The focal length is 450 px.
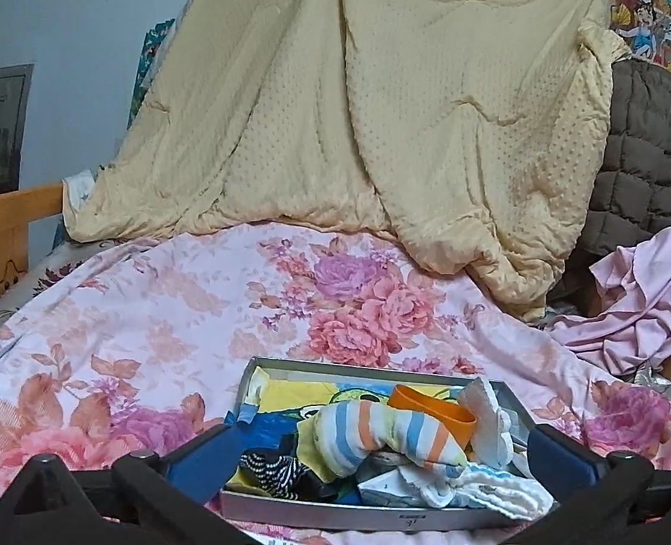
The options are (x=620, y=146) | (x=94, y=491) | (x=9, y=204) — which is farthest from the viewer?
(x=620, y=146)

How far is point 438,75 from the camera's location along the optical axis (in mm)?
1086

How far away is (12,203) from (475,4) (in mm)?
1252

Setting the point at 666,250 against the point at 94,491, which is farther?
the point at 666,250

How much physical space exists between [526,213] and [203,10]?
1058 millimetres

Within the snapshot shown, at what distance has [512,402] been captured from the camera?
548 mm

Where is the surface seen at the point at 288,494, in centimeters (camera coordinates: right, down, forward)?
(-4.3, 18.4, 34.2)

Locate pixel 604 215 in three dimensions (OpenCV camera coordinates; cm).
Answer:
(54.4, -13.0, 79.6)

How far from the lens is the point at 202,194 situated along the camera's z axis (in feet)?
3.027

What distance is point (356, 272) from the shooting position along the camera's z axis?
826mm

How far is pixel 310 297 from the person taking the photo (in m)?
0.759

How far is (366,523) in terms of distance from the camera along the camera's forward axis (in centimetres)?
33.4

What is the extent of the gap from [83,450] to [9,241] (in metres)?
0.453

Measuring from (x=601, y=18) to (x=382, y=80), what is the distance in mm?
725

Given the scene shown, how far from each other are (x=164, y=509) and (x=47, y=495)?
3.3 centimetres

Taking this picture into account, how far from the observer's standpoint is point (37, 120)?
4.161ft

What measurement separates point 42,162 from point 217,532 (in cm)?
166.1

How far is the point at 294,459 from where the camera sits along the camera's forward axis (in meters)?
0.381

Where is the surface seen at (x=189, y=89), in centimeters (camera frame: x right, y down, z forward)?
(-40.3, -50.2, 110.4)

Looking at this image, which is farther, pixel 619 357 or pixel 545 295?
pixel 545 295

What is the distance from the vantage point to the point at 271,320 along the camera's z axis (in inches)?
26.95

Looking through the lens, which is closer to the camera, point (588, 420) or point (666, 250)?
point (588, 420)

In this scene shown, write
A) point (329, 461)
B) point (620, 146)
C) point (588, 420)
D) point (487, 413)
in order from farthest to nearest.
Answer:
point (620, 146) → point (588, 420) → point (487, 413) → point (329, 461)
